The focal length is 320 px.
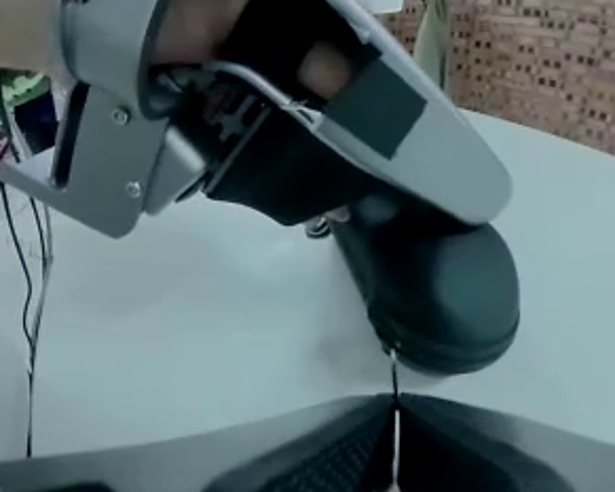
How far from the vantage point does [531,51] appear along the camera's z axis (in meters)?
1.405

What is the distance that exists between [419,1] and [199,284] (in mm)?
2392

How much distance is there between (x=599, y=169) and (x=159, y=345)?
0.440 m

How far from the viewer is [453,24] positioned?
5.917 ft

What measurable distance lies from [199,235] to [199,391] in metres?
0.148

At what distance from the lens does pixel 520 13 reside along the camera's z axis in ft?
4.435

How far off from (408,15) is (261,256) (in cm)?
266.4

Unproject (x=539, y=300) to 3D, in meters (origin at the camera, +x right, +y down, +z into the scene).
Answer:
(0.130, 0.033, 0.149)

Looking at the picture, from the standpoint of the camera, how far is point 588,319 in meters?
0.130

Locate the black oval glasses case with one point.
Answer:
(438,290)

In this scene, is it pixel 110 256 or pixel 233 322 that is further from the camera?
pixel 110 256

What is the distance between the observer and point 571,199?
0.224 m

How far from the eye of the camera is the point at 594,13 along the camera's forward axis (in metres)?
0.982

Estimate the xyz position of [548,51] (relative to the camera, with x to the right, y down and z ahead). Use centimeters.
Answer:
(132.9, -115.3, 131.3)

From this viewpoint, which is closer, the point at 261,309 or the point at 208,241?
the point at 261,309

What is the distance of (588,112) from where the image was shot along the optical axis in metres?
1.250

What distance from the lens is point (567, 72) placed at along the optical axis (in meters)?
1.267

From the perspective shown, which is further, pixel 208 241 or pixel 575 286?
pixel 208 241
